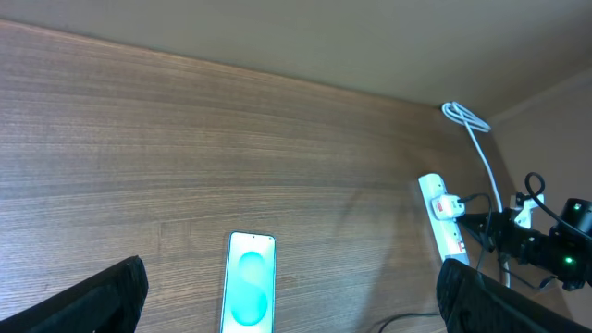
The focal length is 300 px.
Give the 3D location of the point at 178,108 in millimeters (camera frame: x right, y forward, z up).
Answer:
(-184, 464, 91)

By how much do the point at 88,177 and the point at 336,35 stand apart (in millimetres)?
438

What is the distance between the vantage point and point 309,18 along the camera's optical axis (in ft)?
1.577

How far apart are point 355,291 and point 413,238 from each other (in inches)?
7.31

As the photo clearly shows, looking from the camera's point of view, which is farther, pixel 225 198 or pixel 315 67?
pixel 315 67

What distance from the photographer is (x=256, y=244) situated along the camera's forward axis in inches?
16.96

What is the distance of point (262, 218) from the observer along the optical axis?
45.8 cm

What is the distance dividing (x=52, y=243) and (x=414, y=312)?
546 millimetres

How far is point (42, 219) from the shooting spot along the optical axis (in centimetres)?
33.4

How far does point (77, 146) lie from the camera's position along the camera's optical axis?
379 mm

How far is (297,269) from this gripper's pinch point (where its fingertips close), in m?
0.378

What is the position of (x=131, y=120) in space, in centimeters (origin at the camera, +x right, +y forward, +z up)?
(-23.5, 42.4, 6.6)

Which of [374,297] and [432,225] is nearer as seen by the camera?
[374,297]

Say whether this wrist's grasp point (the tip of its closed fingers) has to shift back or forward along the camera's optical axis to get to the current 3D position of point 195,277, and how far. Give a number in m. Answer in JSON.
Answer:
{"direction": "forward", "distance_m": 0.289}

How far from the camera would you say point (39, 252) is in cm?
32.2

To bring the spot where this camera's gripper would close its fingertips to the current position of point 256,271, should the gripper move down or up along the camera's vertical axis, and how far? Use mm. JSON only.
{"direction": "down", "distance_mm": 111}

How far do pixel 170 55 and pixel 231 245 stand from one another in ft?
1.077

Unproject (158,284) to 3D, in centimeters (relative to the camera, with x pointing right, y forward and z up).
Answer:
(-16.8, 36.2, -14.3)

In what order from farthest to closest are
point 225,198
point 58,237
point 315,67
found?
point 315,67 > point 225,198 > point 58,237

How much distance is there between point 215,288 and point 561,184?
0.901 meters

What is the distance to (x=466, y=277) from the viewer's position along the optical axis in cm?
8.2

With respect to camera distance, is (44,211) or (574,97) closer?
(44,211)

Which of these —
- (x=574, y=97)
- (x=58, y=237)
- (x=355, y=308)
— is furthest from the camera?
(x=574, y=97)

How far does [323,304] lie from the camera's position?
1.479ft

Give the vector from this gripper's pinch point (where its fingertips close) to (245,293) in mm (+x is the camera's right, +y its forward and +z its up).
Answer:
(-67, 304, -135)

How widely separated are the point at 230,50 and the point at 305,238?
342mm

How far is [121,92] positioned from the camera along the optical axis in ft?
1.421
